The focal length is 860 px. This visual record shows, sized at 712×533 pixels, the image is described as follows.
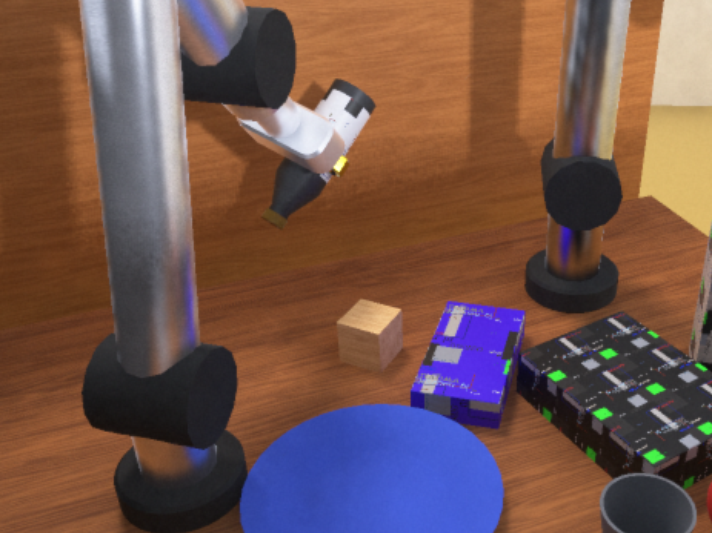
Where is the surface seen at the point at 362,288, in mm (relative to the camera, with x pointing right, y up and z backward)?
(9, -29, -1169)

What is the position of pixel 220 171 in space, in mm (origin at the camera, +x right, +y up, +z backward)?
(-178, 126, -1169)

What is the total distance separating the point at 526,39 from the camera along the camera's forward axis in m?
1.210

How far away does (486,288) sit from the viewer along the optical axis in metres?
1.151

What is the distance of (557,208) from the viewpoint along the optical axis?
102.1 cm

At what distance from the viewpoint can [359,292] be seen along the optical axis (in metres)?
1.160

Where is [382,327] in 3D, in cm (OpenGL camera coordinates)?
(3.0, -7.0, -99.0)

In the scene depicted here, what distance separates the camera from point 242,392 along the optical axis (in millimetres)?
995

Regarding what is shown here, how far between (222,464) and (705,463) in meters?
0.470

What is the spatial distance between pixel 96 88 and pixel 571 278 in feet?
2.097

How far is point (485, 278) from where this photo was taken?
117.1 cm

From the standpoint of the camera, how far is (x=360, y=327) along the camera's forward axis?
3.256ft

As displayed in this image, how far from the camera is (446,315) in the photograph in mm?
1037

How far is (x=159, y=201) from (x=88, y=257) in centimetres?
50.2

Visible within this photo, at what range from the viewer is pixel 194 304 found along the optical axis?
0.769 metres
